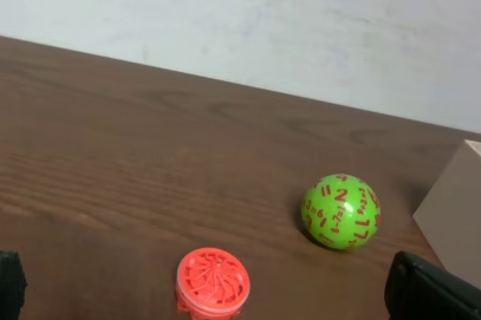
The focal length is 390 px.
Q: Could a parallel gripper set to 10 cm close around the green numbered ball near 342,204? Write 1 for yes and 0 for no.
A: 1
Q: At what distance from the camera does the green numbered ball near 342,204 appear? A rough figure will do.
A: 32 cm
